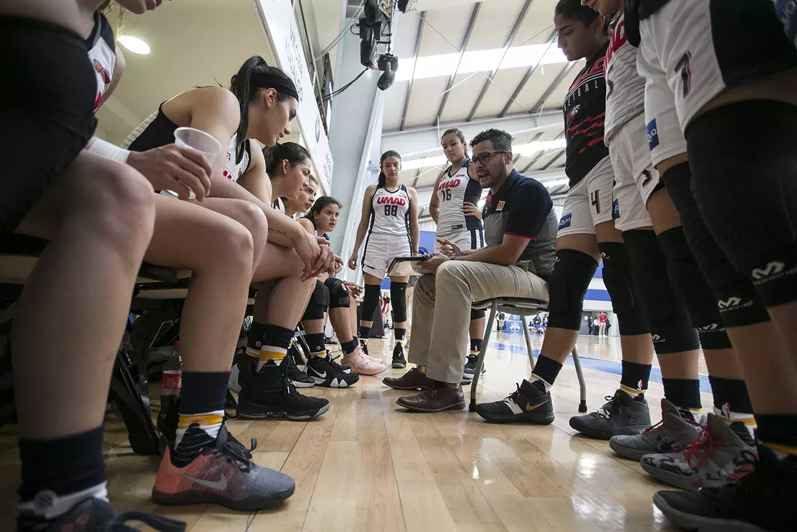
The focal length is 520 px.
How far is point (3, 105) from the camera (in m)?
0.585
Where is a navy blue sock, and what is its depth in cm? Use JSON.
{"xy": [61, 463], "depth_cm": 59.9}
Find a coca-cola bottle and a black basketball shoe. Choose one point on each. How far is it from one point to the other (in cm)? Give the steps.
Coca-cola bottle: at (170, 385), depth ≈ 118.7 cm
Black basketball shoe: at (276, 396), depth ≈ 155.8 cm
Gap across the image ≈ 19.7 cm
Depth gap = 155.8 − 118.7 = 37.1 cm
Straight-line distance = √(gap across the image² + depth gap²) = √(19.7² + 37.1²) = 42.0 cm
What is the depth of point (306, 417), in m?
1.544
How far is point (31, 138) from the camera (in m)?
0.594
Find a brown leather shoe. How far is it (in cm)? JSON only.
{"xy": [435, 399], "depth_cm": 176.3}
